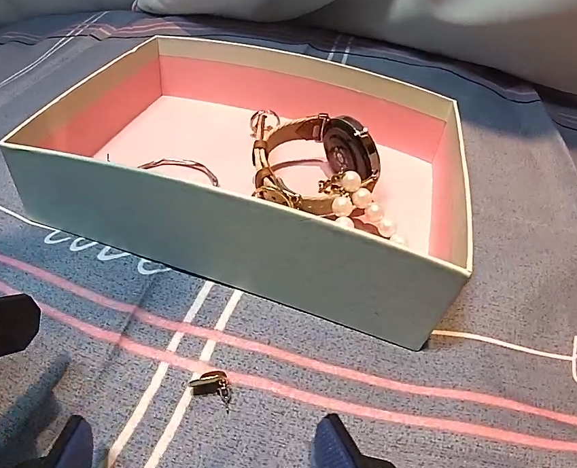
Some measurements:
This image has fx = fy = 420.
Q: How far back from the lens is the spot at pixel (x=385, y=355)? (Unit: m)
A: 0.157 m
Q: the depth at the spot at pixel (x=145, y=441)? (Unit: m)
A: 0.121 m
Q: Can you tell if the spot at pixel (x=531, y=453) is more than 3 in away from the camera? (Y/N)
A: Y
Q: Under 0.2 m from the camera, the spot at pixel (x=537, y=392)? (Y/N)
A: Y
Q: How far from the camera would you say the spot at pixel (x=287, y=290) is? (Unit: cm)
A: 16.3 cm
